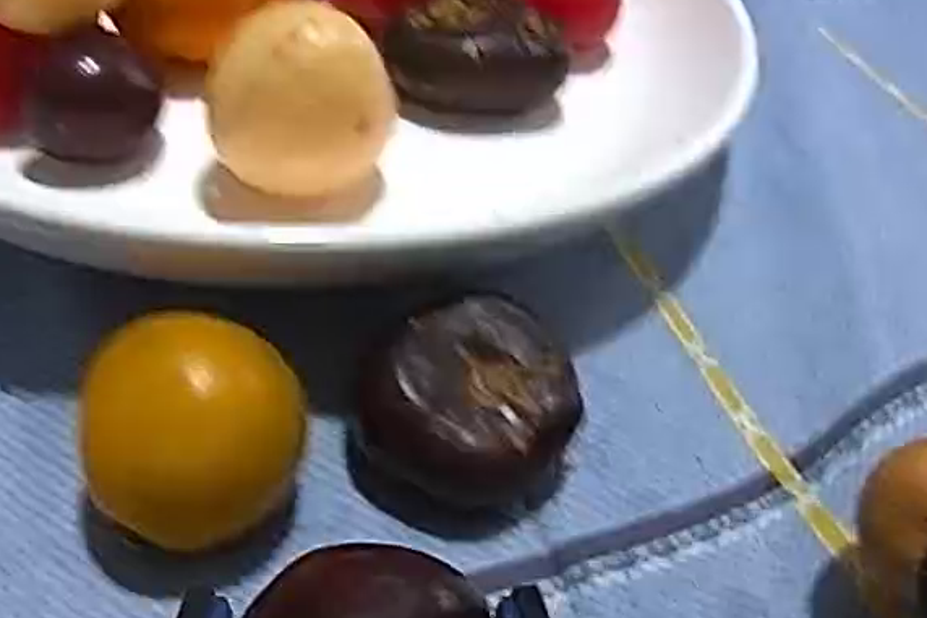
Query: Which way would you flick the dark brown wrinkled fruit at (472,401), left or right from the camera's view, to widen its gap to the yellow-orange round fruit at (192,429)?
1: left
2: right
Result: 2
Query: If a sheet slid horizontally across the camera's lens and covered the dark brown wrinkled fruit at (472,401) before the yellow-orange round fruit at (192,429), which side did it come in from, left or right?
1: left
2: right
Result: 2
